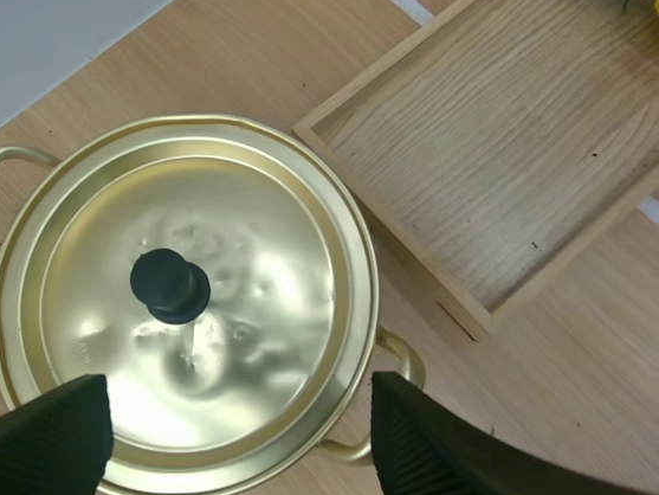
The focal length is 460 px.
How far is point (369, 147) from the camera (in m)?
0.28
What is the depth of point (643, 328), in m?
0.25
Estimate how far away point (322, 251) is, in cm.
20.5
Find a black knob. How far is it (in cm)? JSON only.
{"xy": [170, 285], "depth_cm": 17.4}
